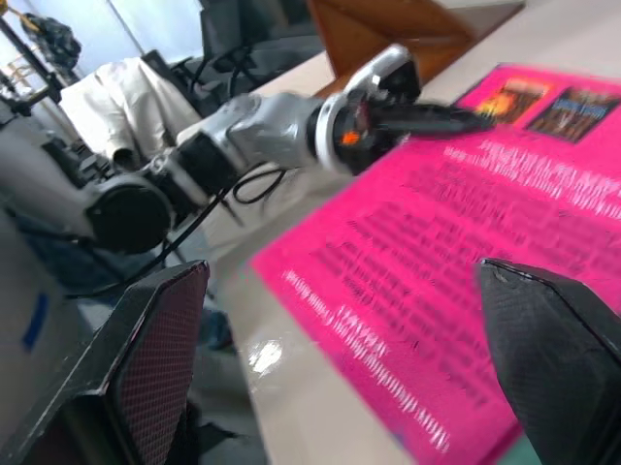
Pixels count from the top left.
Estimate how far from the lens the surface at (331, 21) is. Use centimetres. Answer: Somewhere near 55.9 cm.
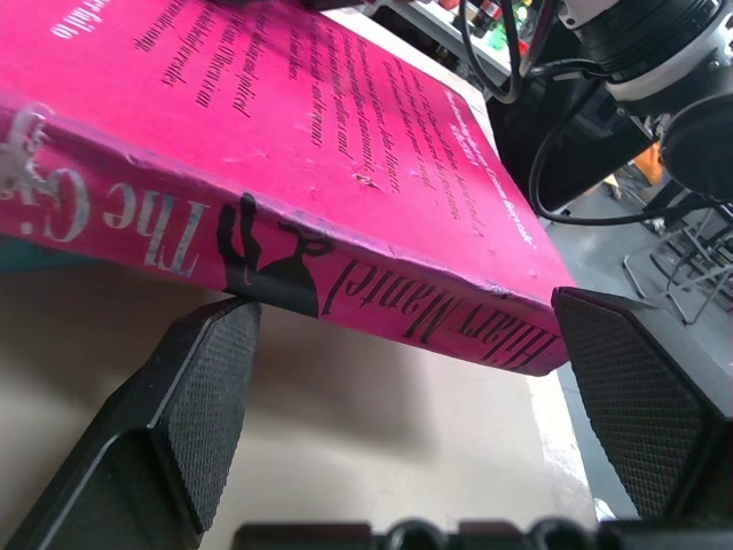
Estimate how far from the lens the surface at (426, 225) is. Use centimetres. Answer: Somewhere near 11.0 cm.
